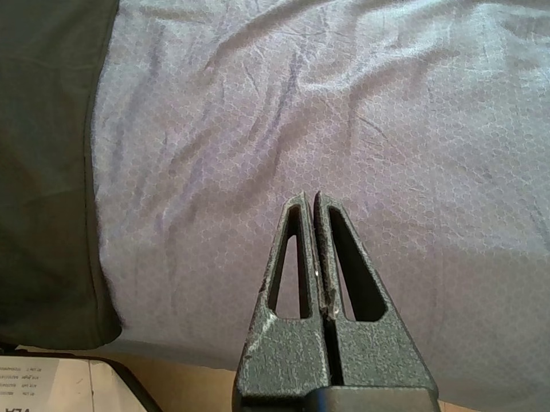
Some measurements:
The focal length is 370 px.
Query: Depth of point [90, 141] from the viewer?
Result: 262 mm from the camera.
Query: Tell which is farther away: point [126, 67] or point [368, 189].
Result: Farther: point [126, 67]
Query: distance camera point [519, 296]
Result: The depth is 206 mm.
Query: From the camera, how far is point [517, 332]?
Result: The depth is 205 mm.
